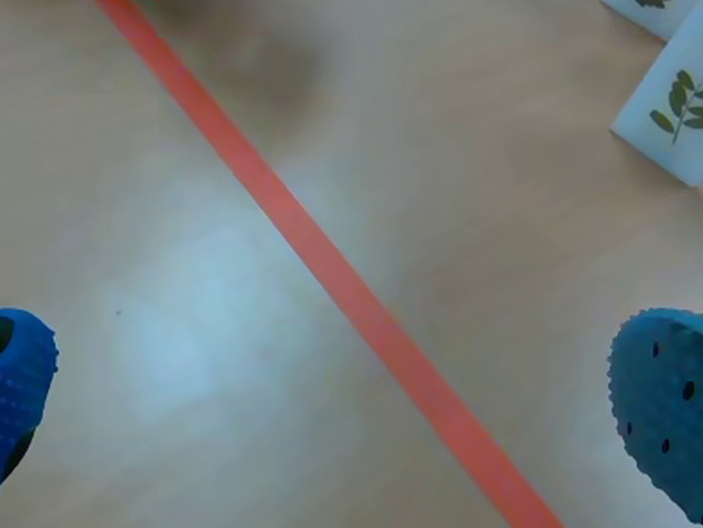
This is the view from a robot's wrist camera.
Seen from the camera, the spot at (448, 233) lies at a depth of 37.4 cm.
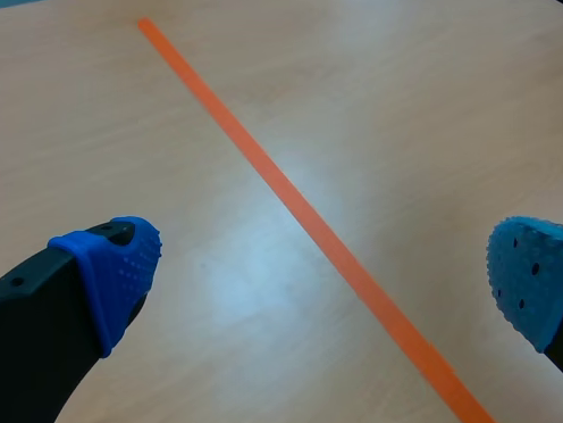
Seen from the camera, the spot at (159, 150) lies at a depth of 41.3 cm.
